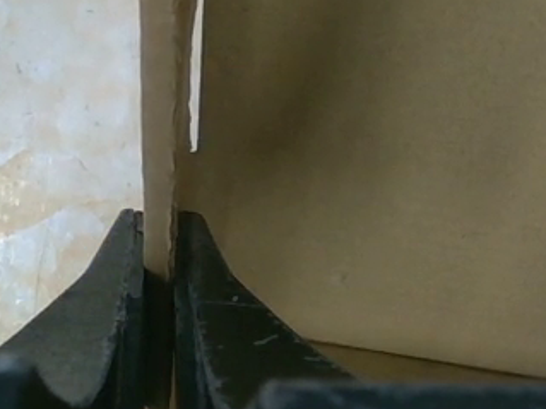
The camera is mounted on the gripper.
Identify the one closer to the camera: point (x=110, y=0) or point (x=385, y=240).
Point (x=385, y=240).
Distance between point (x=385, y=240) and point (x=94, y=122) please
I need it in mm. No need to be exact. Say it as you would aloud.
One hundred five millimetres.
Depth of point (x=512, y=276) from the viewer, in mm? No need to be exact. Say it as you would aloud.
Two hundred two millimetres.
Which is closest to the camera between point (x=379, y=153) and point (x=397, y=363)?
Point (x=379, y=153).
Under 400 millimetres from the camera, point (x=94, y=122)? Return a boolean.
True
Please tell me the depth of point (x=291, y=5) as seen from the camera. I need it in mm. No need to be exact. Say it as you would aloud.
One hundred seventy-one millimetres.
Measure point (x=397, y=363) to point (x=512, y=276), straight line. I need it in mm. No need to be exact. Say it as you would aloud.
Forty-one millimetres.
